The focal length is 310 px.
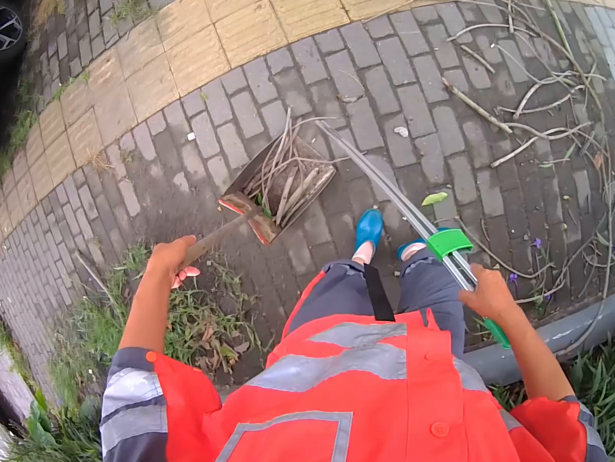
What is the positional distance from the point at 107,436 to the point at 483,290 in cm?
55.0

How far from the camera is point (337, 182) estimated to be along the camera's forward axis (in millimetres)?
1164

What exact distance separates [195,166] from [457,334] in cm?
115.0

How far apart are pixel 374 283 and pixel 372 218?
620 millimetres

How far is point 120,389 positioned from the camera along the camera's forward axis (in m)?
0.276

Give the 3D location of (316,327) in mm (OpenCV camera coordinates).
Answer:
(12, 126, 395)

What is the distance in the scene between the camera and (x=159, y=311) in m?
0.382

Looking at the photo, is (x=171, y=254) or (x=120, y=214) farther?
(x=120, y=214)

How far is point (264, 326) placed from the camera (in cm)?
136.1

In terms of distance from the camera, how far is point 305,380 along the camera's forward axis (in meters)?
0.295

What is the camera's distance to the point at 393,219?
3.788ft

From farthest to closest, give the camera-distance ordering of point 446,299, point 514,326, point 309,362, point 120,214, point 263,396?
point 120,214 → point 446,299 → point 514,326 → point 309,362 → point 263,396

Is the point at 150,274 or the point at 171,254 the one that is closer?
the point at 150,274

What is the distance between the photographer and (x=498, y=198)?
106.6 cm

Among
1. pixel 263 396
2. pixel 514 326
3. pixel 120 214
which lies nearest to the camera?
pixel 263 396

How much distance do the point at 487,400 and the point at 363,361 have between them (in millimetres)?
131

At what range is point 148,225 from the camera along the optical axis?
4.475 feet

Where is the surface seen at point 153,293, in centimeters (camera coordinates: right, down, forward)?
(-21.1, 8.2, 38.1)

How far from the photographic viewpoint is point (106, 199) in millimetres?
1347

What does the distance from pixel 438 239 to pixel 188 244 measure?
0.454 meters

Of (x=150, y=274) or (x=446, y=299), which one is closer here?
(x=150, y=274)

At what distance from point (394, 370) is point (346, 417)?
0.082 m

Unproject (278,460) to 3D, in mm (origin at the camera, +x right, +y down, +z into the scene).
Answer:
(-20, 162, 176)
